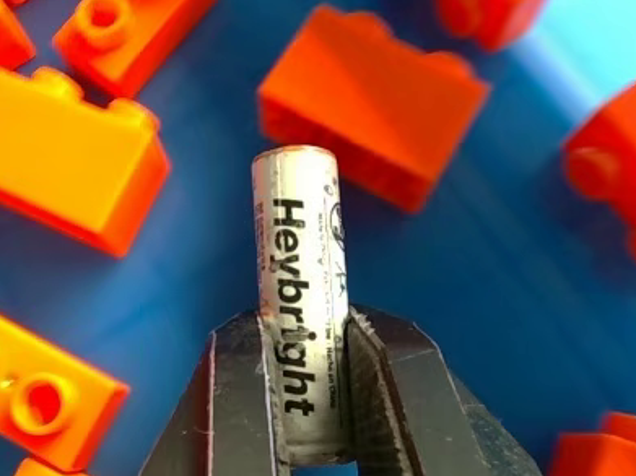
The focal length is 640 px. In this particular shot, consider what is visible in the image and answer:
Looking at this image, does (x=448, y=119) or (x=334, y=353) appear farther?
(x=448, y=119)

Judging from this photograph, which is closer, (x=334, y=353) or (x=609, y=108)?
(x=334, y=353)

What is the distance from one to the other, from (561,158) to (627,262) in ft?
0.074

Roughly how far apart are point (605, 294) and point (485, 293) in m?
0.021

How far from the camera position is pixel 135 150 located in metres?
0.107

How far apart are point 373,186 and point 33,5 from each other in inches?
3.26

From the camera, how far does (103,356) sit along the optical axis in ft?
0.375

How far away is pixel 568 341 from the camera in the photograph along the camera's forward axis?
4.72 inches

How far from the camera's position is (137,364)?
0.114 meters

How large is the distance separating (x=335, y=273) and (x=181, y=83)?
0.060 m

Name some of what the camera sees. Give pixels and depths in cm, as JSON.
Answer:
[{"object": "silver battery", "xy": [301, 291], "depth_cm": 9.3}]

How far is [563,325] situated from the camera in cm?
12.1

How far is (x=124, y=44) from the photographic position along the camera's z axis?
123mm

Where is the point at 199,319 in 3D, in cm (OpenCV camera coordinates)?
(-2.2, 1.5, 11.7)

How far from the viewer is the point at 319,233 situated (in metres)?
0.103

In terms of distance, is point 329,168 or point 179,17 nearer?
point 329,168

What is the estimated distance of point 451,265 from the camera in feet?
0.403

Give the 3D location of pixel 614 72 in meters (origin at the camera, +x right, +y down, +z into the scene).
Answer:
(0.057, -0.032, 0.135)
